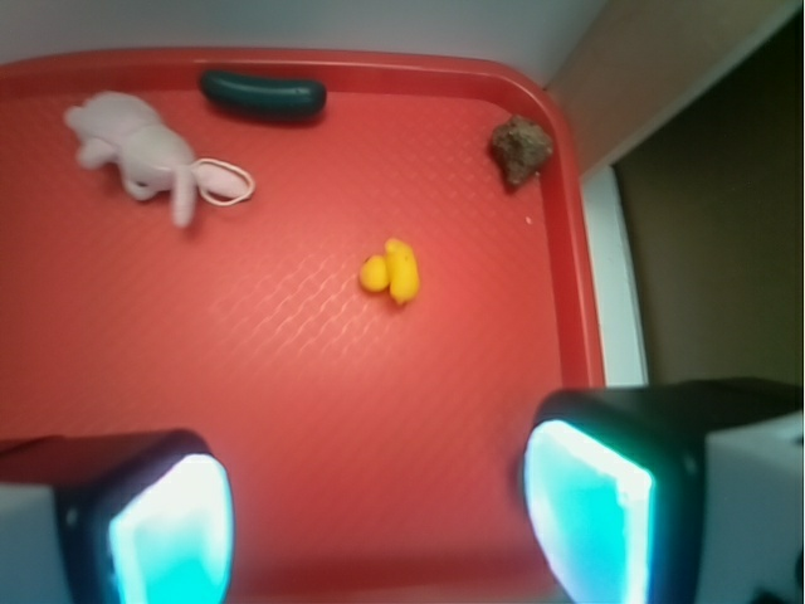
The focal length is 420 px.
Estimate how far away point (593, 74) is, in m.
0.226
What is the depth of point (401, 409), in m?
0.222
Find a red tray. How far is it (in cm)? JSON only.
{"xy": [365, 420], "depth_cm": 21.9}
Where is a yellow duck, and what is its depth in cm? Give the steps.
Location: (393, 271)
Edge pixels: (375, 255), (415, 295)
Apparent span = sqrt((415 - 375)^2 + (295 - 255)^2) = 57 px
Real span: about 3.0 cm
Distance = focal length * real span / apparent span = 420 * 3.0 / 57 = 22.1 cm
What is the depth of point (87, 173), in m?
0.225
